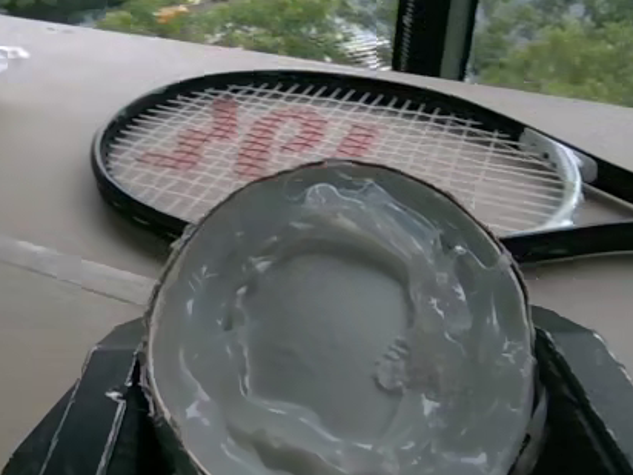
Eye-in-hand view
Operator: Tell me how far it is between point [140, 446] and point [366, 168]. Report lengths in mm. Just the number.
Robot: 49
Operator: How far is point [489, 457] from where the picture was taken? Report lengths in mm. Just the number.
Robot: 67
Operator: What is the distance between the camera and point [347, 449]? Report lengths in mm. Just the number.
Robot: 69
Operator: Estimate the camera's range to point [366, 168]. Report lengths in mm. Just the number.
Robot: 90
